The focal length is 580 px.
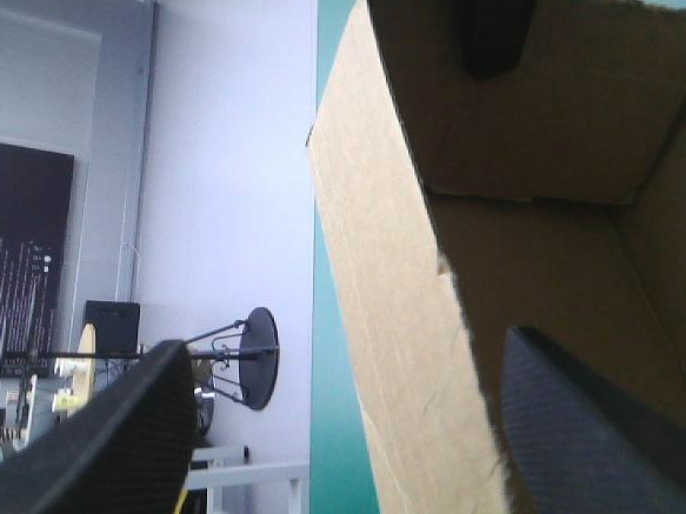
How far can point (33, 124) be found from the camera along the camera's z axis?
5.454 metres

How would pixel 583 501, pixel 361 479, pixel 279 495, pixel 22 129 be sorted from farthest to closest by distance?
pixel 22 129 → pixel 279 495 → pixel 361 479 → pixel 583 501

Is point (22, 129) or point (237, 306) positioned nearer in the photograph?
point (237, 306)

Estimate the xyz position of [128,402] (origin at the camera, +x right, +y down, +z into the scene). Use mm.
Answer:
(-33, 22, 91)

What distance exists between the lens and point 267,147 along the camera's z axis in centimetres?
346.7

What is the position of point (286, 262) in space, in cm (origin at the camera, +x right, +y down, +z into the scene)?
(-30.0, 3.1, 309.0)

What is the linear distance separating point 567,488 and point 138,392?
0.225 ft

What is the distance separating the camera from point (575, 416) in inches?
3.48

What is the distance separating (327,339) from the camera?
0.641 meters

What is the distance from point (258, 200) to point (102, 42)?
3.574m

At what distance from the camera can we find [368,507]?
53.6 cm

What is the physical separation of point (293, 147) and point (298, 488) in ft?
5.730

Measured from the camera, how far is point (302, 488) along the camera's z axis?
2.197 meters

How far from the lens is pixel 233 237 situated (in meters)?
3.806

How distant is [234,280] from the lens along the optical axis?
3698 mm

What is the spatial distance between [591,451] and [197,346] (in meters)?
4.029

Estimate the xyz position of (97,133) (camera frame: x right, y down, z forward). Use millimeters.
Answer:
(-2425, -1223, 5703)

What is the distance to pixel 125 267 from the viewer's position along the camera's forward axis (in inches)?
222.02

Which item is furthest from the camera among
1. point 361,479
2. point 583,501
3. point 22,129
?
point 22,129

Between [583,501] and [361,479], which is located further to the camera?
[361,479]

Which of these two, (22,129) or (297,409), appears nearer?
(297,409)

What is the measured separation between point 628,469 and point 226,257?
388.3 centimetres

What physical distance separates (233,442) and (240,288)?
0.884 m
